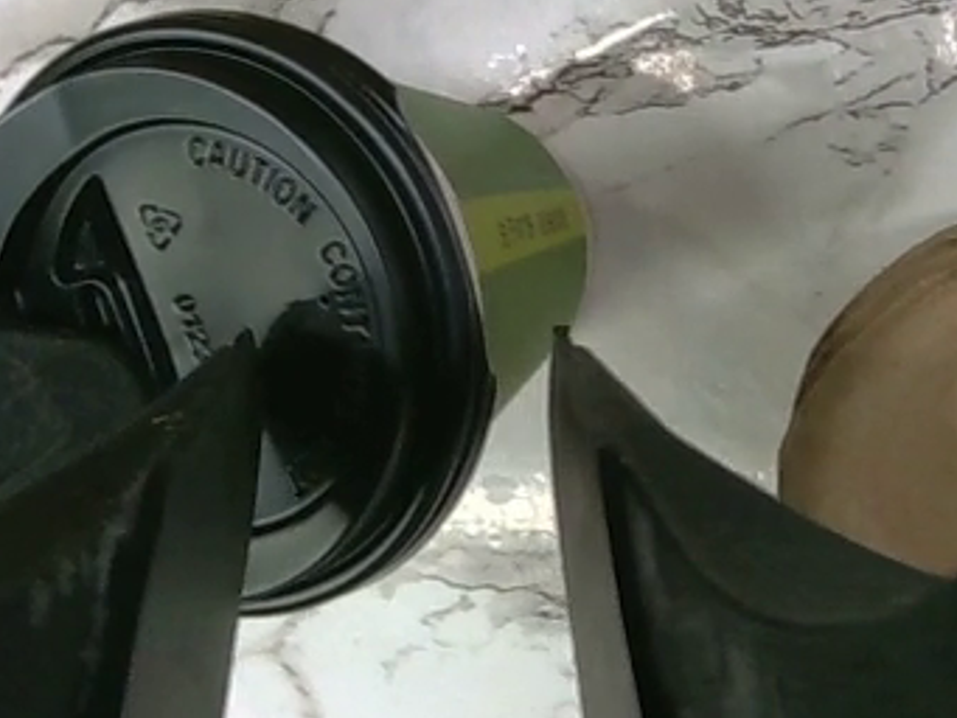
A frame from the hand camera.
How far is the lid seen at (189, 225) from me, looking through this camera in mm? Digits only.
150
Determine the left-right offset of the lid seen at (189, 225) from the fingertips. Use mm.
29 to the left
